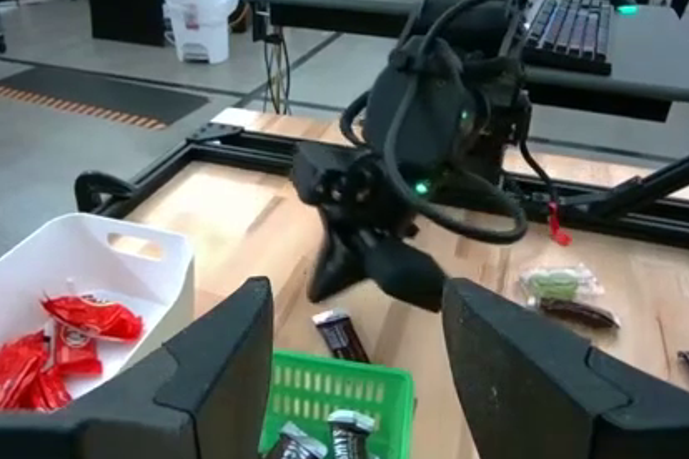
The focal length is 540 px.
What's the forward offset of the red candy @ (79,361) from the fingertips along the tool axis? 25 cm
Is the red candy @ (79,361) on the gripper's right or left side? left
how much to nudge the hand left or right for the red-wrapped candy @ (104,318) 18 cm to the left
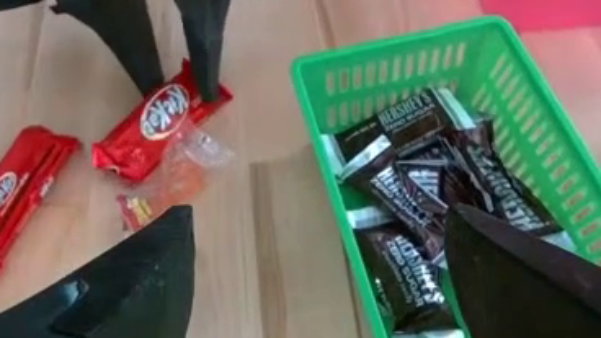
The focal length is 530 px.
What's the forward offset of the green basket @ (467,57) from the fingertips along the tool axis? 18 cm
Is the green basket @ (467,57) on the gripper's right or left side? right
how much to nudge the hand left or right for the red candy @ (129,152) 9 cm to the left
